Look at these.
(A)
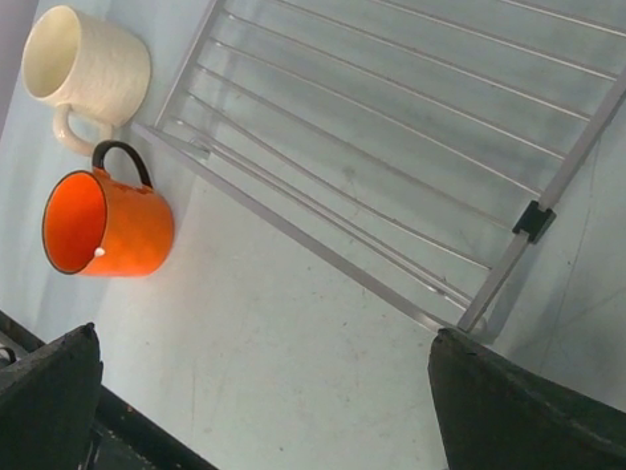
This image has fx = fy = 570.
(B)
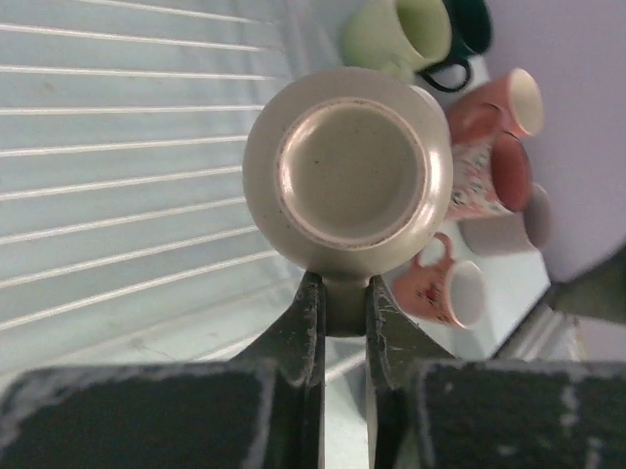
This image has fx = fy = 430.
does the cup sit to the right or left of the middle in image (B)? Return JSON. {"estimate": "right"}
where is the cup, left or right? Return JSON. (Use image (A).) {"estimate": "left"}
